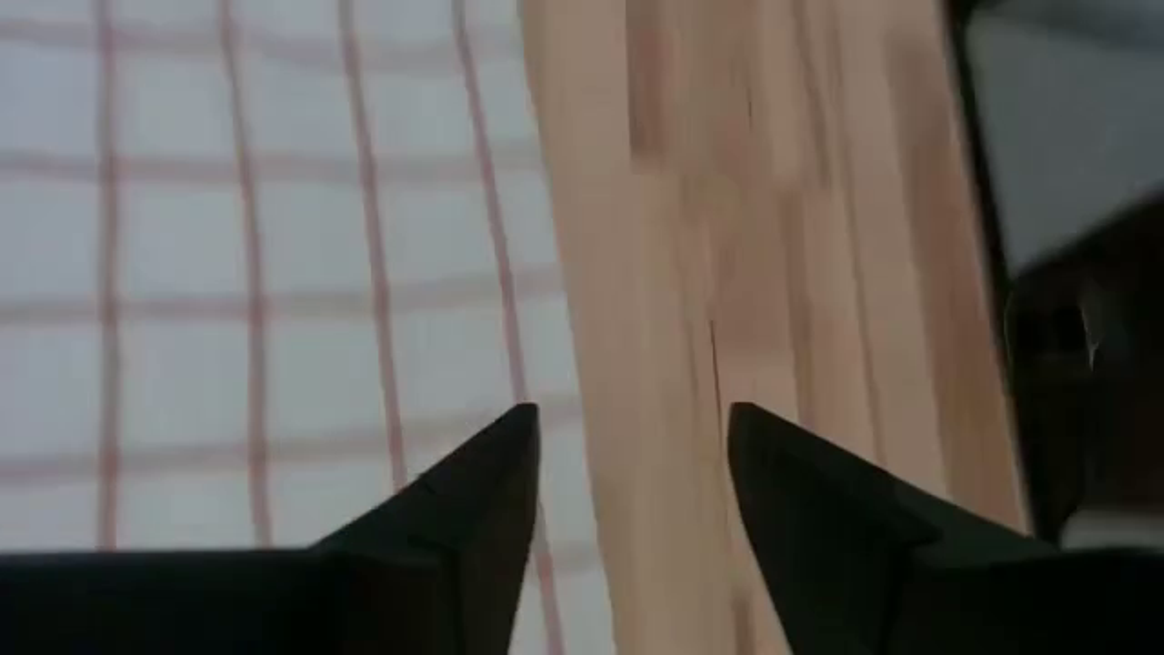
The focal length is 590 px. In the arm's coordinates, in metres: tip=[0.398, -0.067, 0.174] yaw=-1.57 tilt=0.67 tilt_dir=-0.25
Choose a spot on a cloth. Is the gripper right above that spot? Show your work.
Cloth: pixel (284, 315)
Where the gripper would land: (536, 483)
Offset right in the picture ≈ -0.118 m
Offset up in the picture ≈ 0.073 m
Picture right, in the arm's axes = (cos(yaw), sin(yaw)) = (cos(-1.57), sin(-1.57)) = (0.001, -1.000)
Picture up, in the arm's axes = (-sin(yaw), cos(yaw)) = (1.000, 0.001)
Move = offset right * picture right + offset up * picture up = -0.118 * (0.001, -1.000) + 0.073 * (1.000, 0.001) = (0.073, 0.118) m
Goal = tip + move = (0.398, -0.067) + (0.073, 0.118) = (0.471, 0.051) m
Length of the move = sqrt(0.073^2 + 0.118^2) = 0.139 m
Lined up (within 0.02 m)? 0.139 >= 0.02, so no
